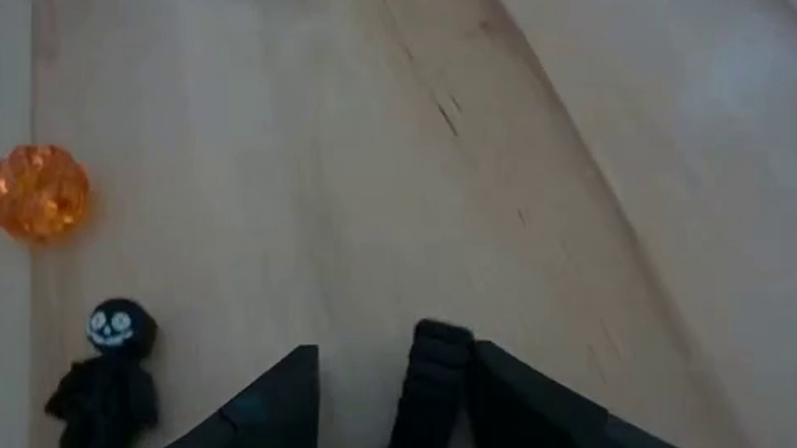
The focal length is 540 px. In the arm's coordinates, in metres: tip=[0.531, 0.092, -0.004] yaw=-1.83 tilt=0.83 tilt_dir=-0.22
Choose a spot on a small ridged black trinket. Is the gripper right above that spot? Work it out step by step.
Small ridged black trinket: pixel (428, 412)
Where the gripper would land: (387, 370)
Error right in the picture ≈ 0.007 m
Error up in the picture ≈ -0.011 m
Picture right, in the arm's axes = (cos(yaw), sin(yaw)) = (cos(-1.83), sin(-1.83)) = (-0.256, -0.967)
Picture up, in the arm's axes = (-sin(yaw), cos(yaw)) = (0.967, -0.256)
Move = error right × picture right + error up × picture up = 0.007 × (-0.256, -0.967) + (-0.011) × (0.967, -0.256) = (-0.012, -0.004) m
New position = tip + move = (0.531, 0.092) + (-0.012, -0.004) = (0.519, 0.088) m
Length of the move = √((-0.012)² + (-0.004)²) = 0.013 m
Lined up (within 0.02 m)? 0.013 < 0.02, so yes
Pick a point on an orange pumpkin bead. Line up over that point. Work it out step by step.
Orange pumpkin bead: pixel (36, 191)
Where the gripper would land: (387, 370)
Error right in the picture ≈ -0.077 m
Error up in the picture ≈ 0.037 m
Picture right, in the arm's axes = (cos(yaw), sin(yaw)) = (cos(-1.83), sin(-1.83)) = (-0.256, -0.967)
Picture up, in the arm's axes = (-sin(yaw), cos(yaw)) = (0.967, -0.256)
Move = error right × picture right + error up × picture up = -0.077 × (-0.256, -0.967) + 0.037 × (0.967, -0.256) = (0.055, 0.065) m
New position = tip + move = (0.531, 0.092) + (0.055, 0.065) = (0.586, 0.157) m
Length of the move = √(0.055² + 0.065²) = 0.085 m
Lined up before moving (within 0.02 m)? 0.085 ≥ 0.02, so no
